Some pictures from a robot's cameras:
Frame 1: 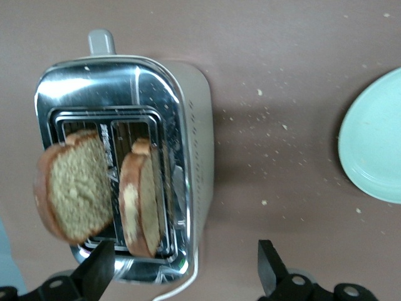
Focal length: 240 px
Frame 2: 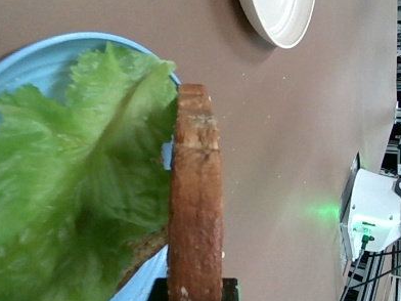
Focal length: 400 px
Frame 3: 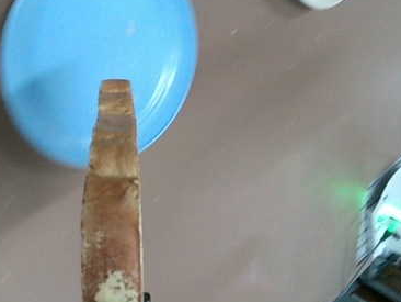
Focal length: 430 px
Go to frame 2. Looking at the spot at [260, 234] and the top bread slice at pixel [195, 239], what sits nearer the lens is the top bread slice at pixel [195, 239].
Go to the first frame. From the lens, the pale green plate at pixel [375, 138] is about 0.346 meters away.
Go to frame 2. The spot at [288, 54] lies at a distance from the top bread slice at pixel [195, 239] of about 0.419 meters.
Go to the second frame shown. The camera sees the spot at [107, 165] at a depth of 0.207 meters.
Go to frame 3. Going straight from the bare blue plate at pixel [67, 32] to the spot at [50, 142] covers 0.097 meters.
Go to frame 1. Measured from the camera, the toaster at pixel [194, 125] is 0.246 meters away.
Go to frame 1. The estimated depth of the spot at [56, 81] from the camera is 0.215 meters.
